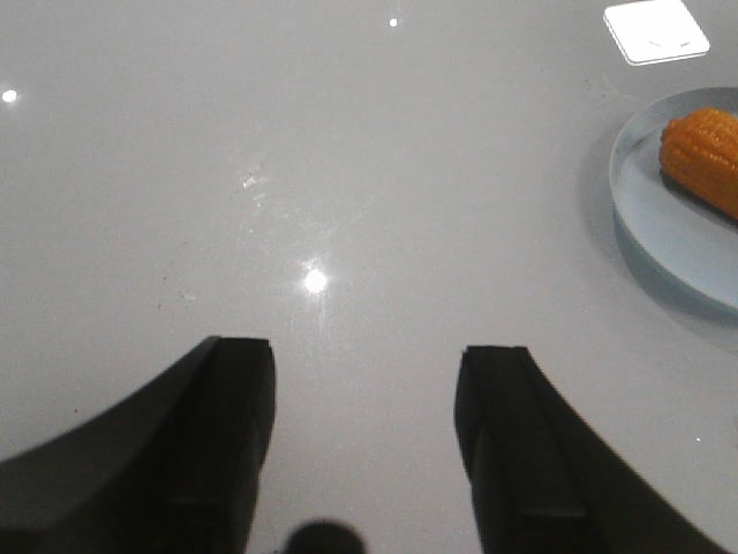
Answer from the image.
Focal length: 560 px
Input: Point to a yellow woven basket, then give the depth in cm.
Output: I don't see any yellow woven basket in this image.
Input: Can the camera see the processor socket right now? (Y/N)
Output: N.
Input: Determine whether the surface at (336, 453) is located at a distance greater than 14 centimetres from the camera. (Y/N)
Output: Y.
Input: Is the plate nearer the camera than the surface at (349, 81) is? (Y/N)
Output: Y.
